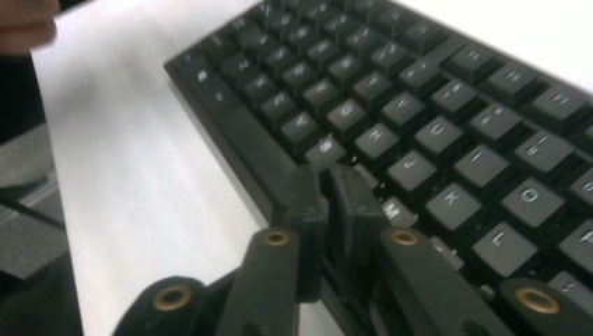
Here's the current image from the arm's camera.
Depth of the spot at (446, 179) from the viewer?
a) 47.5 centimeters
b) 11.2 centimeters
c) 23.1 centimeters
b
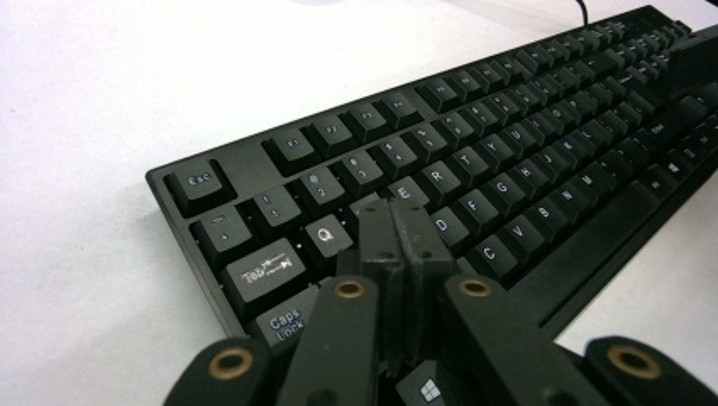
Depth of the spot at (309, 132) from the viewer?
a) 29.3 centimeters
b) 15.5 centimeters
b
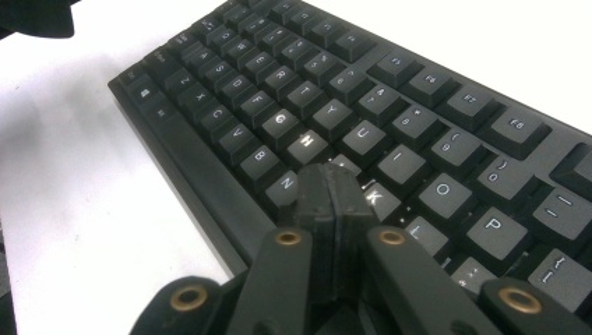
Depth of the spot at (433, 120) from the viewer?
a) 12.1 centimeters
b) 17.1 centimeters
a
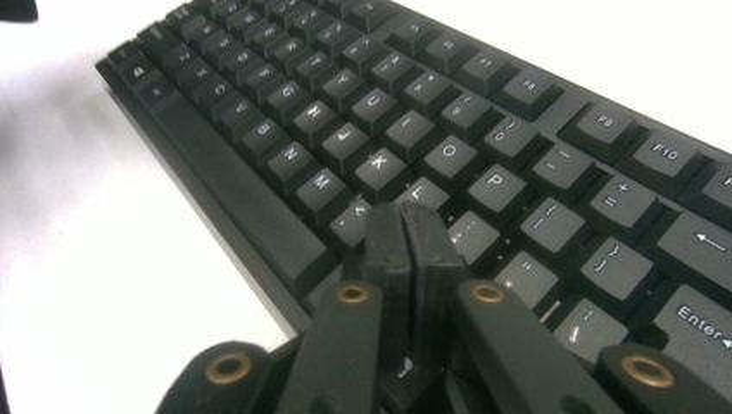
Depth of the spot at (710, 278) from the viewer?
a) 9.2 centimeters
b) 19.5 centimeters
a
